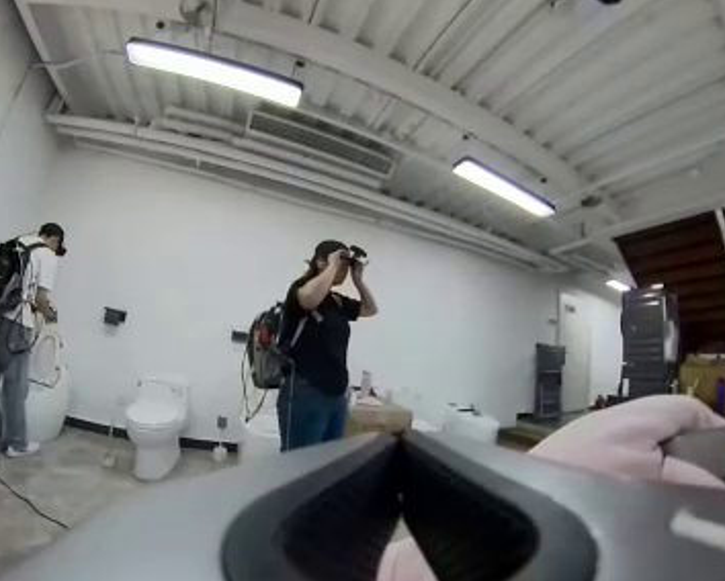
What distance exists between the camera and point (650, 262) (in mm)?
2862

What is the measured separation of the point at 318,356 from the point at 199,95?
7.551ft

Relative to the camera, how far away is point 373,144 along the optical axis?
254.0cm

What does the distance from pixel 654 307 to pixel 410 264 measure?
106.22 inches

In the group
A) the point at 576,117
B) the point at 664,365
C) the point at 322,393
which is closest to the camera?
the point at 322,393

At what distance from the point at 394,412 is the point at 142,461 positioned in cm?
180.4

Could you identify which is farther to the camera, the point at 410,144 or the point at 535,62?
the point at 410,144

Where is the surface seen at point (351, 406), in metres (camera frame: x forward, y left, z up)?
(2.314, 0.096, -0.900)

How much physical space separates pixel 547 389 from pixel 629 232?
7.695ft

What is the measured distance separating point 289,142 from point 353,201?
822 mm

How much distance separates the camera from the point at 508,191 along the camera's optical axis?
2.286 metres

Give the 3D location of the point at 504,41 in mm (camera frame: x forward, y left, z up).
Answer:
(1356, -790, 1445)

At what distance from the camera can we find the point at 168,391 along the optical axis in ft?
6.959

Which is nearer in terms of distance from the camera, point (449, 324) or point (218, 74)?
point (218, 74)

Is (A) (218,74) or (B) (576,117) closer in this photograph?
(A) (218,74)

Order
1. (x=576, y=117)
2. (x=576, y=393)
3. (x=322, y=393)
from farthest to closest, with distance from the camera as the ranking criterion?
(x=576, y=393) → (x=576, y=117) → (x=322, y=393)

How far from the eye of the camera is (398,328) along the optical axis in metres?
3.216

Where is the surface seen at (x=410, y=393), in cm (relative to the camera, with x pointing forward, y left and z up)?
(294.2, -46.7, -103.3)

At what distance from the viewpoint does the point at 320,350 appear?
4.684ft

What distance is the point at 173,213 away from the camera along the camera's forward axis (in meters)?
2.556

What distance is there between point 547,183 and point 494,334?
199.0 cm

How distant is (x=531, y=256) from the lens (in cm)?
359.5

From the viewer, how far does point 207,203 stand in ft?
8.795
